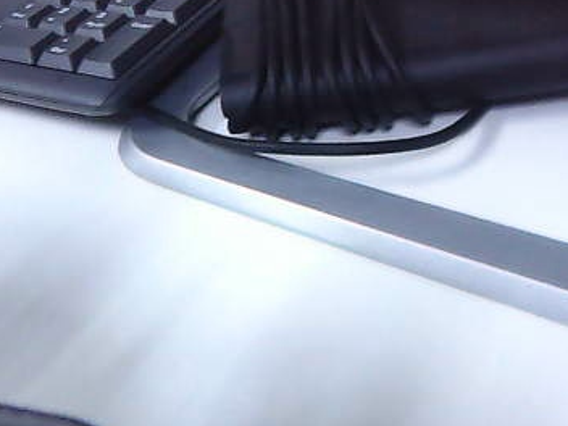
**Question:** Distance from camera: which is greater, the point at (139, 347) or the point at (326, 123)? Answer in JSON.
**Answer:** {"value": "point at (326, 123)"}

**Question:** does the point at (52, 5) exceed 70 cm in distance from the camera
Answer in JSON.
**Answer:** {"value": false}

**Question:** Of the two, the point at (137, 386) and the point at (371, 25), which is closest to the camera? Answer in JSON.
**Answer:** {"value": "point at (137, 386)"}

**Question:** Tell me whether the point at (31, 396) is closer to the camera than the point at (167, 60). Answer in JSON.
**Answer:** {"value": true}

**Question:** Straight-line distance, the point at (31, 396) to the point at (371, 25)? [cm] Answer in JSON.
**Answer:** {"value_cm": 15.5}

